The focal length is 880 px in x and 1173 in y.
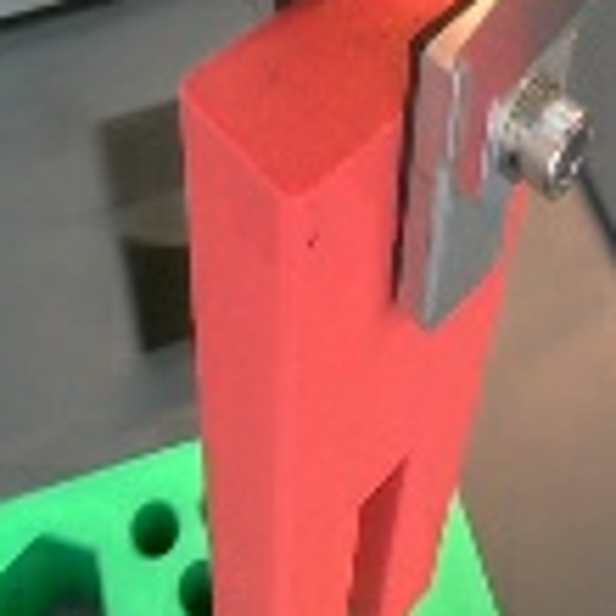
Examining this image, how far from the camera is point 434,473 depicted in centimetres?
21.0

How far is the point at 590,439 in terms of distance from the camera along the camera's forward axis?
0.474m

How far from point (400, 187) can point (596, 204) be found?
17.75 inches

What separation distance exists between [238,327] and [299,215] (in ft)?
0.085

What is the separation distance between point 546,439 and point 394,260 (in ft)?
1.168

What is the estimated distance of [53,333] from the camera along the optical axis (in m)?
0.500

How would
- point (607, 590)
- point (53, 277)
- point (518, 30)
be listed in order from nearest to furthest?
point (518, 30) → point (607, 590) → point (53, 277)

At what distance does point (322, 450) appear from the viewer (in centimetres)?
15.6

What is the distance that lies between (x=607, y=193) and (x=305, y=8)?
0.449m

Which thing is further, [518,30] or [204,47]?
[204,47]

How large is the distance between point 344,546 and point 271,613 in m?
0.019

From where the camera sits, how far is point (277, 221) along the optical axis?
0.385 ft

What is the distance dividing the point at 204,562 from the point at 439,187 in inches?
11.40

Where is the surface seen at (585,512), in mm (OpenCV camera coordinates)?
(145, 81, 453)

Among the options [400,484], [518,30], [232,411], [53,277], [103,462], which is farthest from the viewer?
[53,277]

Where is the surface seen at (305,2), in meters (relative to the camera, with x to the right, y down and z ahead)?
(0.000, -0.035, 0.136)

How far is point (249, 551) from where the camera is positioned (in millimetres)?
175

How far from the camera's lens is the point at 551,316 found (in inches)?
20.11

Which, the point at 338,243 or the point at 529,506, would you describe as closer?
the point at 338,243

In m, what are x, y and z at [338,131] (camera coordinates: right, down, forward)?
(0.004, -0.018, 0.122)

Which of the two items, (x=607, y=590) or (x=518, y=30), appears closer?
(x=518, y=30)

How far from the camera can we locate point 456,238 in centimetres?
13.1

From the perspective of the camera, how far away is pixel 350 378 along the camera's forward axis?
0.150m
